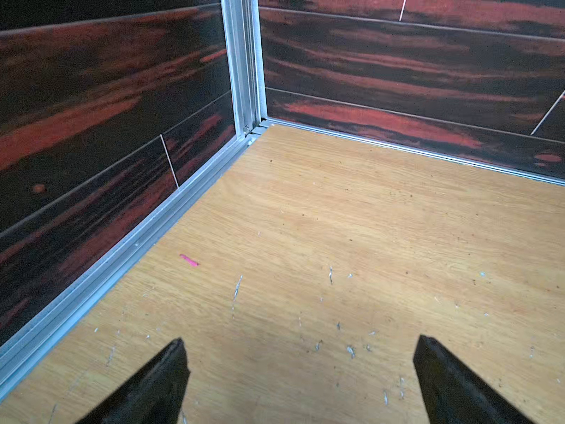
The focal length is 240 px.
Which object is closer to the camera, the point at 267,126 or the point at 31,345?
the point at 31,345

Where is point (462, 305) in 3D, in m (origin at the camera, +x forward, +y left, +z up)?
(0.201, -0.160, -0.077)

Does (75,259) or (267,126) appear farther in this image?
(267,126)

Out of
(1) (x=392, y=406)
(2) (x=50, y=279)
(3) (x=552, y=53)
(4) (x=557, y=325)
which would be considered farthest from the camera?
(3) (x=552, y=53)

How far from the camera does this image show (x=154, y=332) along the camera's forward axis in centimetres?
19.3

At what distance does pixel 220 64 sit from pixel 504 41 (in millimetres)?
382

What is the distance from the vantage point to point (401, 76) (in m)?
0.35

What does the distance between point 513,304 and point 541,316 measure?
0.067 feet

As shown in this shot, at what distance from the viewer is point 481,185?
322 millimetres

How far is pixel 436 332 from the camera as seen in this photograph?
7.29 inches

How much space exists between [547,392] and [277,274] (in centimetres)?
21.4

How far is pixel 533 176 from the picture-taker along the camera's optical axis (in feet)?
1.16

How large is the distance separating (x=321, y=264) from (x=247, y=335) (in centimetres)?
9.0

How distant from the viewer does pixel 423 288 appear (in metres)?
0.21

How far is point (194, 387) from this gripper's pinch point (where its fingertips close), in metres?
0.12

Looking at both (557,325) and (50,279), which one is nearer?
(557,325)

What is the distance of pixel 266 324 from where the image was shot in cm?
19.4

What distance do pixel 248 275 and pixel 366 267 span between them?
11.5 cm

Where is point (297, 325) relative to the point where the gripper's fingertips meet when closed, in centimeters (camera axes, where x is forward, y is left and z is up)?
(9.7, -0.7, -3.6)

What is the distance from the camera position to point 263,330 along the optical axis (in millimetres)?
190

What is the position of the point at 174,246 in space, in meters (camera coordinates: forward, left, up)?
(0.256, 0.112, -0.034)

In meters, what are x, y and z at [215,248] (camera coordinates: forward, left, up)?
(0.251, 0.068, -0.035)

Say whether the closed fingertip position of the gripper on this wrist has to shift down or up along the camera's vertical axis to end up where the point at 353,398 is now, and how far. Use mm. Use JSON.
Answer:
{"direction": "down", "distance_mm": 67}

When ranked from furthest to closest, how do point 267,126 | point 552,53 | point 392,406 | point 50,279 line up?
point 267,126, point 552,53, point 50,279, point 392,406

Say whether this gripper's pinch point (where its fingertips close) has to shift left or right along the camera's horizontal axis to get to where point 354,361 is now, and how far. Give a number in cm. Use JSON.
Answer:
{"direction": "right", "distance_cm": 4.8}

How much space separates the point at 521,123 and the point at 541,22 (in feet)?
0.38

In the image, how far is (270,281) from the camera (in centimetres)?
22.0
